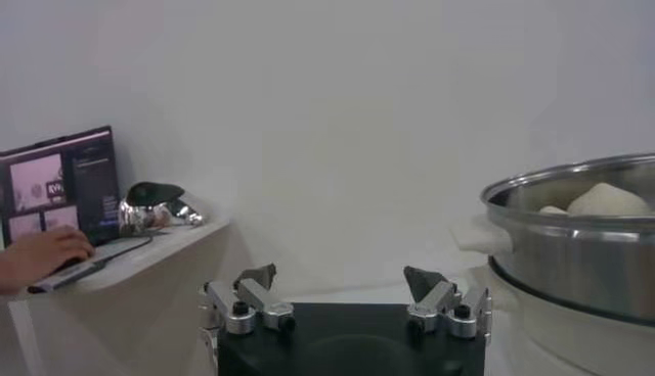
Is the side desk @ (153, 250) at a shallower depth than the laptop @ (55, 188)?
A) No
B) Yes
B
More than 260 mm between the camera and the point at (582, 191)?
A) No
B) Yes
B
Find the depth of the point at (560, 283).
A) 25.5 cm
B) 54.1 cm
A
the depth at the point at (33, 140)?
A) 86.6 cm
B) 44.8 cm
A
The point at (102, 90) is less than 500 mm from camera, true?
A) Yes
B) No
B
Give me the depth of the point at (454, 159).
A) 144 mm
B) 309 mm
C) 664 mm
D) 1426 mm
C
